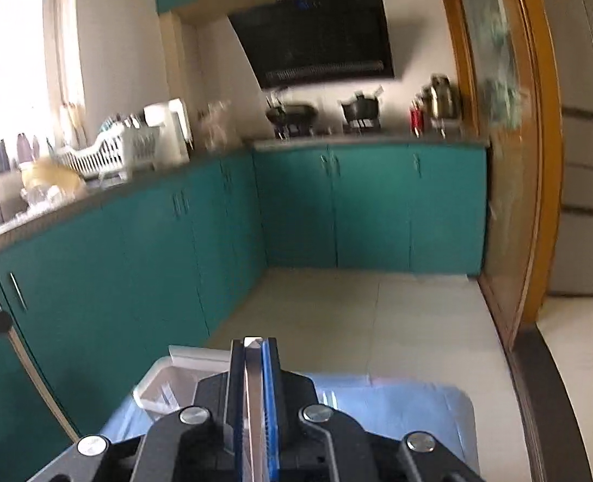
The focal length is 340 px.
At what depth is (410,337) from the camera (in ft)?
4.444

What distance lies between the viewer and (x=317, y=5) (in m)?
1.552

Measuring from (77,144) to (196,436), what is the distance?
5.362ft

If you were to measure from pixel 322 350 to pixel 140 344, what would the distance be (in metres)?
0.724

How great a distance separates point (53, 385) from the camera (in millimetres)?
623

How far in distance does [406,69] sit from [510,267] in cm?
137.2

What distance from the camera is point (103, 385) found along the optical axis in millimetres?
788

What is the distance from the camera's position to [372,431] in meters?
0.393

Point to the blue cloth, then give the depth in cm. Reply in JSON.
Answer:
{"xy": [396, 412], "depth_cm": 41.6}

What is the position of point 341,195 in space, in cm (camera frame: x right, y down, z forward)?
(24.4, -24.2, 177.4)

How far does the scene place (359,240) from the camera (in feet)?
6.042

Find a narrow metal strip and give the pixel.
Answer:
(254, 445)

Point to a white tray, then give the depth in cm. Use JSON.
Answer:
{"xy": [173, 379], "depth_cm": 34.1}

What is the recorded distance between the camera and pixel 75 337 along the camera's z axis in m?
0.715

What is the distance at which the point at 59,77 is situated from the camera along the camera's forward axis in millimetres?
1188

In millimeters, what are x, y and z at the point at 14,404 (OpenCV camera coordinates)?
(-640, 370, 496)

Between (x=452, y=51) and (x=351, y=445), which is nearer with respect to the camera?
(x=351, y=445)

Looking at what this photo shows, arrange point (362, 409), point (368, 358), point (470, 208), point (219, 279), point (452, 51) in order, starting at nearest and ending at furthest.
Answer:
1. point (362, 409)
2. point (368, 358)
3. point (219, 279)
4. point (470, 208)
5. point (452, 51)

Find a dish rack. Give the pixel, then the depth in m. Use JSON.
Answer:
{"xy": [108, 154], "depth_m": 1.015}

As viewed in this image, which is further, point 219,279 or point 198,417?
point 219,279

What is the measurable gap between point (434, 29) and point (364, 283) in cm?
170.5
